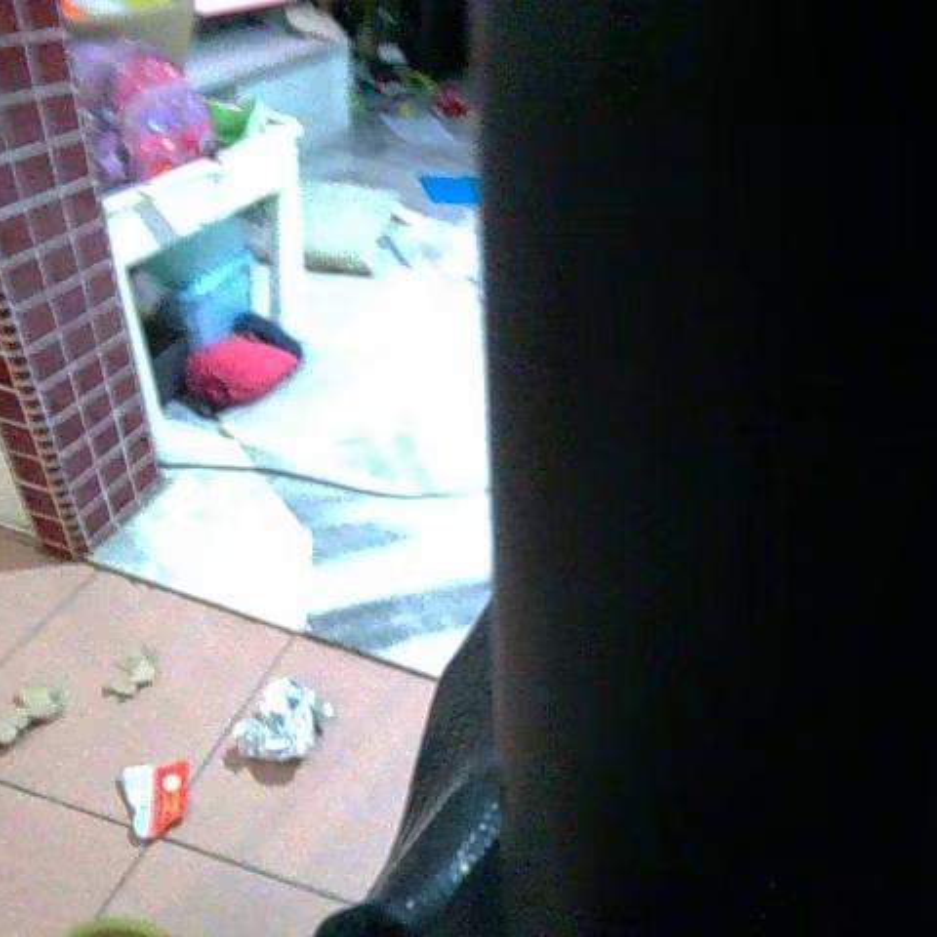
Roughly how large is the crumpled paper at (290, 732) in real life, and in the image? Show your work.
Actual span: about 9.5 cm
Opposite edges: (251, 702), (313, 750)
Span in the image = sqrt((313 - 251)^2 + (750 - 702)^2) = 78 px
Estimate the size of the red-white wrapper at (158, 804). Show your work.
Actual span: about 7.8 cm
Opposite edges: (153, 765), (163, 837)
Span in the image = sqrt((163 - 153)^2 + (837 - 765)^2) = 73 px
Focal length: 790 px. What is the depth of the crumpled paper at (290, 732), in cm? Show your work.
Distance from the camera = focal length * actual span / span in the image = 790 * 9.5 / 78 = 96.2 cm
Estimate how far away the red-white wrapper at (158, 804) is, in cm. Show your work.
Distance from the camera = focal length * actual span / span in the image = 790 * 7.8 / 73 = 84.4 cm
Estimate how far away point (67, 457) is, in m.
0.991
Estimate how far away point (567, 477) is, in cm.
5.7
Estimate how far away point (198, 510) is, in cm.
117.4
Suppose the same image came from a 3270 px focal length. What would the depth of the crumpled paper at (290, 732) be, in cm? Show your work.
Distance from the camera = focal length * actual span / span in the image = 3270 * 9.5 / 78 = 398.3 cm
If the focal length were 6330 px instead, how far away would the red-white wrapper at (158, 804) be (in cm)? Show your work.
Distance from the camera = focal length * actual span / span in the image = 6330 * 7.8 / 73 = 676.4 cm
